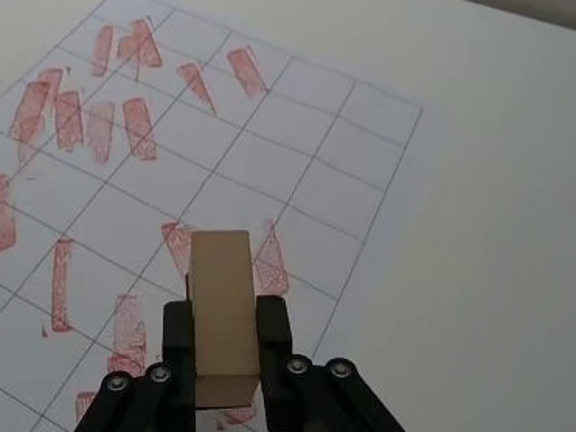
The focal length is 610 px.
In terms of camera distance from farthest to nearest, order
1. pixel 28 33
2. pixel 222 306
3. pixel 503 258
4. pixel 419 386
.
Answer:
pixel 28 33 > pixel 503 258 > pixel 419 386 > pixel 222 306

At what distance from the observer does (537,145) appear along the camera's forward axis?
13.41 inches

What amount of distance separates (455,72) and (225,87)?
0.134m

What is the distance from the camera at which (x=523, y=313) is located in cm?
28.8

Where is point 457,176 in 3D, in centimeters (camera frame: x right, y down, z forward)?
(8.4, -2.1, 32.1)

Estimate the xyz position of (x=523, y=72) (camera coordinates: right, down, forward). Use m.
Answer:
(0.136, -0.084, 0.369)

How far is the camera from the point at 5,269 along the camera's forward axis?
0.252 metres

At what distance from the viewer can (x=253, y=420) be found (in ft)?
0.777

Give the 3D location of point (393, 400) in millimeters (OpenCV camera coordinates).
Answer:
(41, 72, 257)

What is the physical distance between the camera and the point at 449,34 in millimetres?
377

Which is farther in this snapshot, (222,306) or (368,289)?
(368,289)

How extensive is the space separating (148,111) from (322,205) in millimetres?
101

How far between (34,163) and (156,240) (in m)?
0.072

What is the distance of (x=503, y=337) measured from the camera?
11.03 inches

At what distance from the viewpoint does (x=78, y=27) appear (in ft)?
1.090

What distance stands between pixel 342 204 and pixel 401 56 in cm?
11.3

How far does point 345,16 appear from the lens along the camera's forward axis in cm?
37.2

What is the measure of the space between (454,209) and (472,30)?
0.442 feet

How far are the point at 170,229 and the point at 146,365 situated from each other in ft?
0.209

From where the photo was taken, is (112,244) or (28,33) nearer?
(112,244)

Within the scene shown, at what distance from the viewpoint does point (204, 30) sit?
347 mm

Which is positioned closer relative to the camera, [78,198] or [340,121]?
[78,198]

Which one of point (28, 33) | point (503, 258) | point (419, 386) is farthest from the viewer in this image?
point (28, 33)
